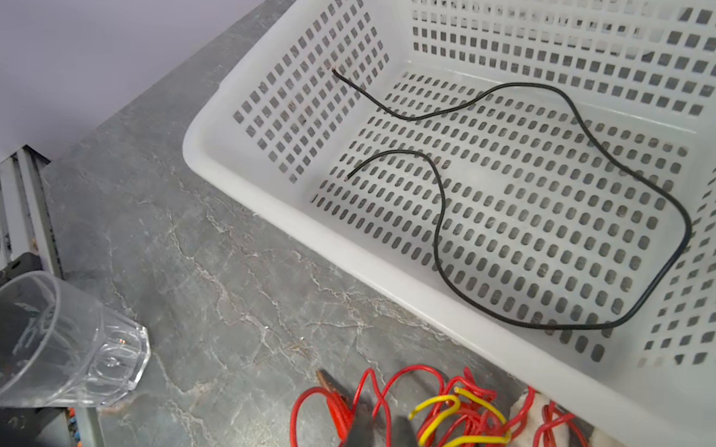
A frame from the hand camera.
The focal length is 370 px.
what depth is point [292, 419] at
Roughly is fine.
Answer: ~10 inches.
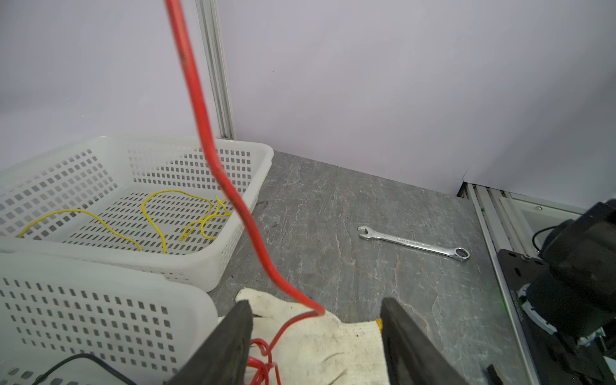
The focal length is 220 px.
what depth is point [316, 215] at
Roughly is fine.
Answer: ~16 inches.
